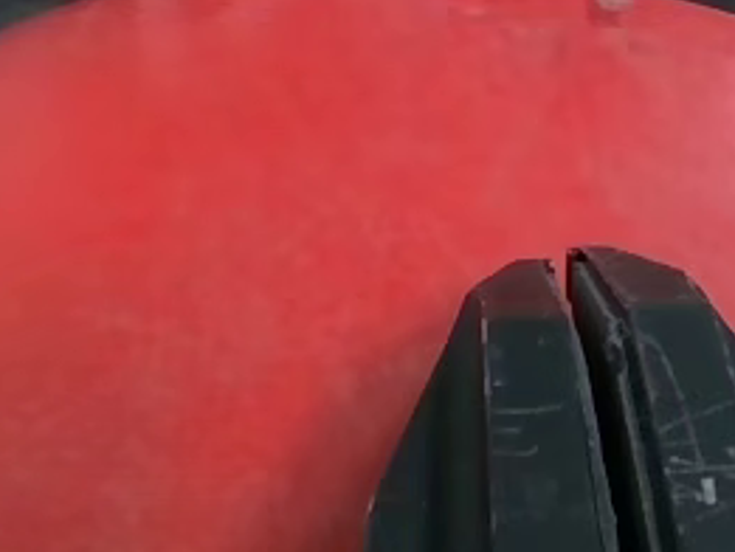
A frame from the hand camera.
Question: Is the spot at (716,23) located more distant from the camera compared to the spot at (558,519)?
Answer: Yes.

Question: Is the spot at (491,367) located more distant from the camera compared to the spot at (173,491)?
Answer: No.

Question: Is the spot at (66,108) located more distant from the camera compared to the spot at (606,452)?
Answer: Yes.

Question: how far away is the spot at (522,74) from the camera in this shot
Report lengths in inches.
Answer: 5.3 in.

Question: Quick check: how far is the spot at (491,367) from the spot at (558,519) (inches)?
Answer: 0.5 in.

Question: How far off is the spot at (66,108) from the spot at (522,74) (inches)?
Answer: 2.1 in.

